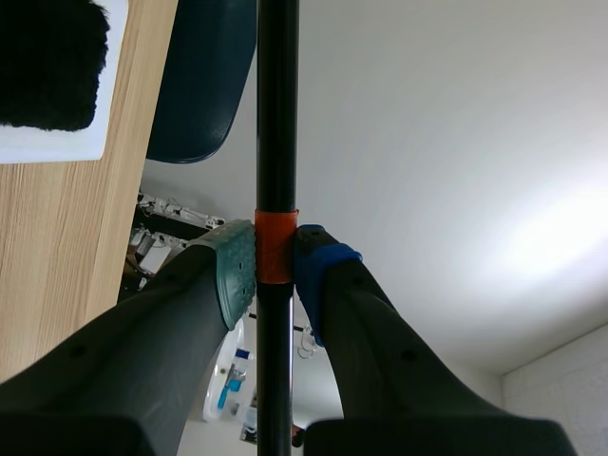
Depth of the rod at pixel (x=276, y=124) from the viewer in m? 0.11m
Depth of the spot at pixel (x=554, y=408) from the viewer in m? 2.04m
Depth of the spot at pixel (x=532, y=161) from the viewer in m? 1.31m
Depth of the spot at pixel (x=106, y=276) from the viewer in m? 0.47m
Depth of the spot at pixel (x=285, y=297) from the viewer in m? 0.12m
Depth of the spot at pixel (x=229, y=422) from the viewer in m? 2.37m
What is the depth value of the spot at pixel (x=231, y=426) in m? 2.36m
